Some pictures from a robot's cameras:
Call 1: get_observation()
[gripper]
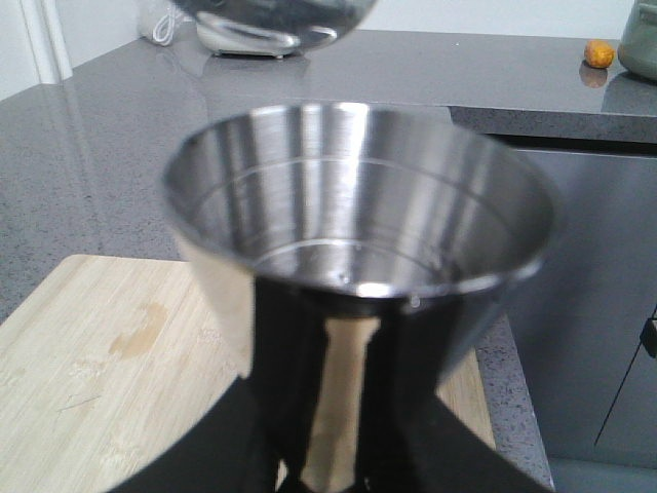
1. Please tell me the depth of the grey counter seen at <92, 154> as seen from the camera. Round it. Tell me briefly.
Close to 56cm.
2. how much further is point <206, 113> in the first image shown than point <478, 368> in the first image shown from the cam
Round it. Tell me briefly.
38cm, approximately.
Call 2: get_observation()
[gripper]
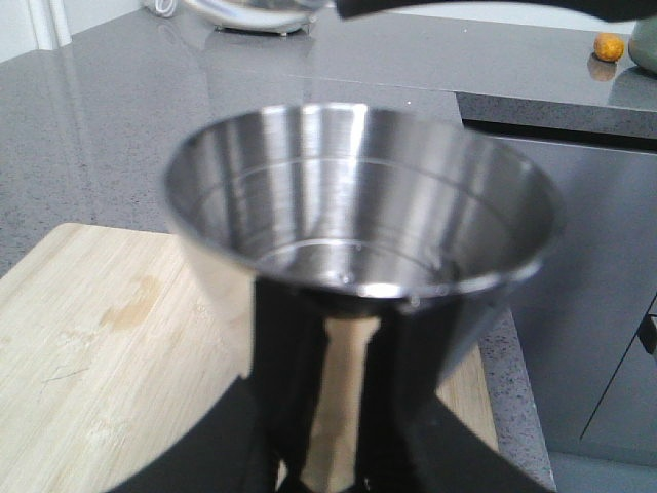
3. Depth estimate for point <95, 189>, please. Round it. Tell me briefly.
Its depth is about 43cm.
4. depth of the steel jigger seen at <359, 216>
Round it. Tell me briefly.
Its depth is about 14cm.
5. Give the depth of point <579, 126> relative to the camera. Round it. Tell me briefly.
Somewhere near 73cm.
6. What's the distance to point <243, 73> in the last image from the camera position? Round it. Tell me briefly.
73cm, roughly.
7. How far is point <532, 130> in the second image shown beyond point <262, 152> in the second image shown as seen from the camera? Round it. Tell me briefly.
Roughly 64cm.
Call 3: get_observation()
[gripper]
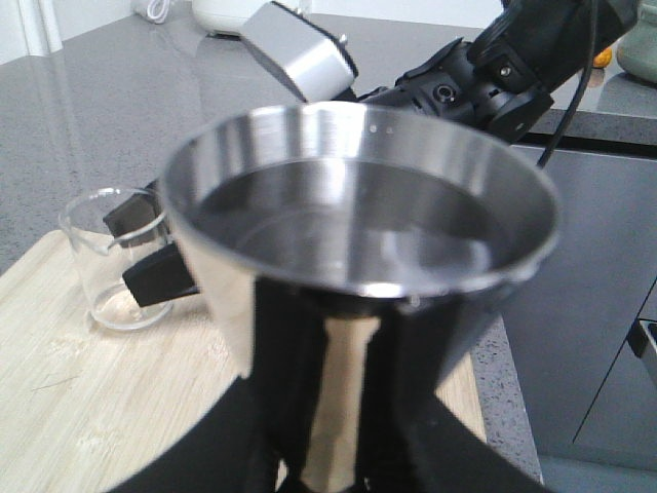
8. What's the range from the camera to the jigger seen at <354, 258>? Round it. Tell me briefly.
Maybe 11cm.
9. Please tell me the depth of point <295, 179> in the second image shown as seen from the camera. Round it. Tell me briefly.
I'd say 13cm.
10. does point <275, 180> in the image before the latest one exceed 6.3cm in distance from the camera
yes
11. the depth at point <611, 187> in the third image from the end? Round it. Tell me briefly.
The depth is 78cm.
